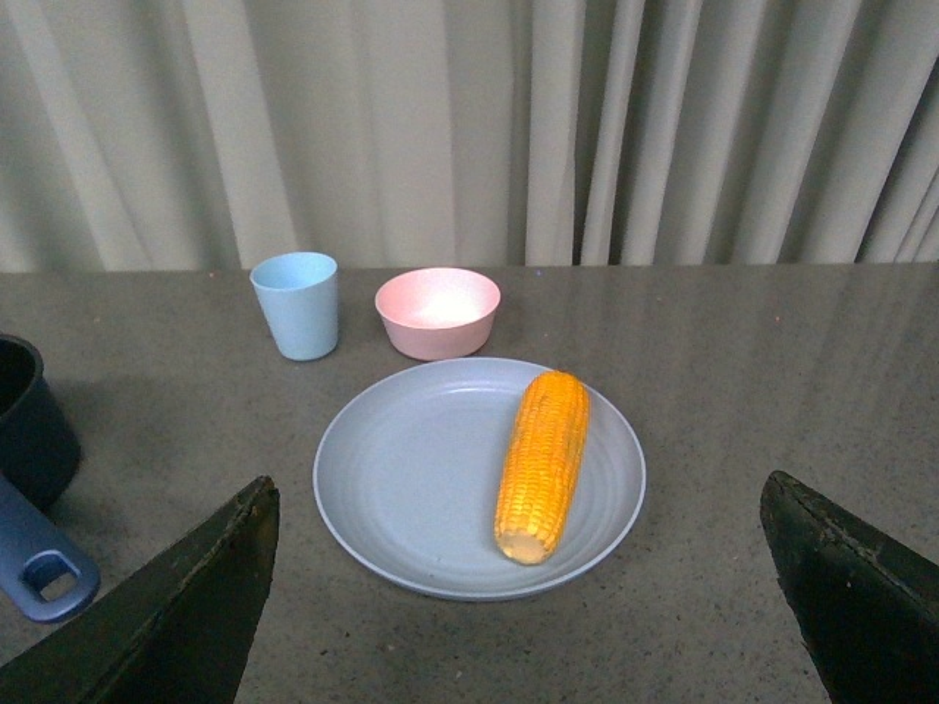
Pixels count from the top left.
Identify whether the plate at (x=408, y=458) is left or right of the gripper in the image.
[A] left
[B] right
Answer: A
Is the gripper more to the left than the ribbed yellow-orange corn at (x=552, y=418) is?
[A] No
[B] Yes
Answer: B
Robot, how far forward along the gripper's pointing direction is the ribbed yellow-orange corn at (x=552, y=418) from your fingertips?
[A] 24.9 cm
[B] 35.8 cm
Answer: A
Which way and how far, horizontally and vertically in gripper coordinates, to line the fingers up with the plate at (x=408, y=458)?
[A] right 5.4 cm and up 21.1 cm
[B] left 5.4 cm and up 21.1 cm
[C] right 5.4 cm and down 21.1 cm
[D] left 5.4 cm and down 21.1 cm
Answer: D
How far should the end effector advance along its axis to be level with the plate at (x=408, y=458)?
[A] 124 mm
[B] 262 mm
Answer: B
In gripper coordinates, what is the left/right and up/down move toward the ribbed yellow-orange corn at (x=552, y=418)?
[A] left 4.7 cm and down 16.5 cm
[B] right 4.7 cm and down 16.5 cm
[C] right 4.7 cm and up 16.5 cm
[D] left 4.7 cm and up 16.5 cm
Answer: B
